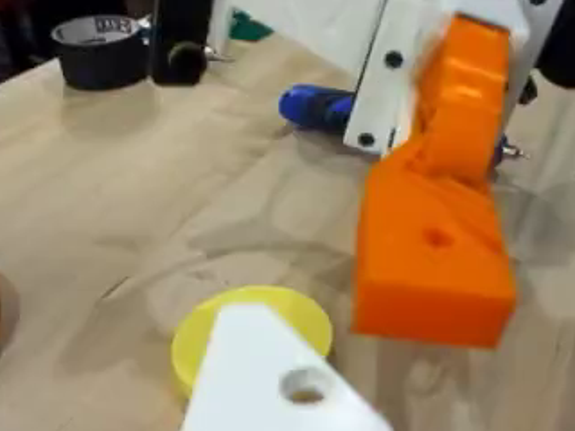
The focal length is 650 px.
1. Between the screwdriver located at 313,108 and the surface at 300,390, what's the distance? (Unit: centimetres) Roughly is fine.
47 cm.
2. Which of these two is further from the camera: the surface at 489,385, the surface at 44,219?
The surface at 44,219.
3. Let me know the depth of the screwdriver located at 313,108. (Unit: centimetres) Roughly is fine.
58 cm.
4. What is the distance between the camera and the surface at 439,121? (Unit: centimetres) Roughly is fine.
19 cm.
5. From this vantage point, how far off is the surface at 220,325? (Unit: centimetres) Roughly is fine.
15 cm.
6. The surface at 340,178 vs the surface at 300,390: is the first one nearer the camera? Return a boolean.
False
